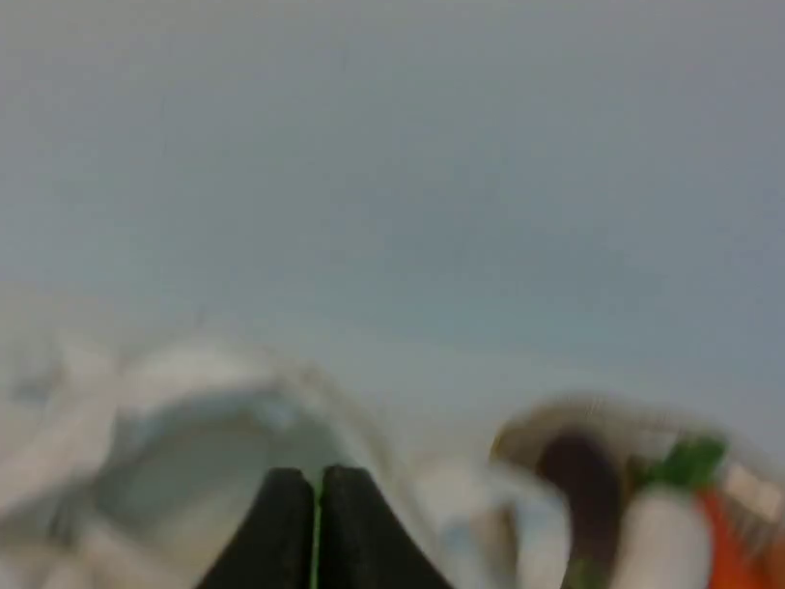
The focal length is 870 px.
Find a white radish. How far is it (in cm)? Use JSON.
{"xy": [661, 573], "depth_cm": 46.0}
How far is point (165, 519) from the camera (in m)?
0.46
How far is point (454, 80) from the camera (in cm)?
52.8
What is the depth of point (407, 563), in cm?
8.9
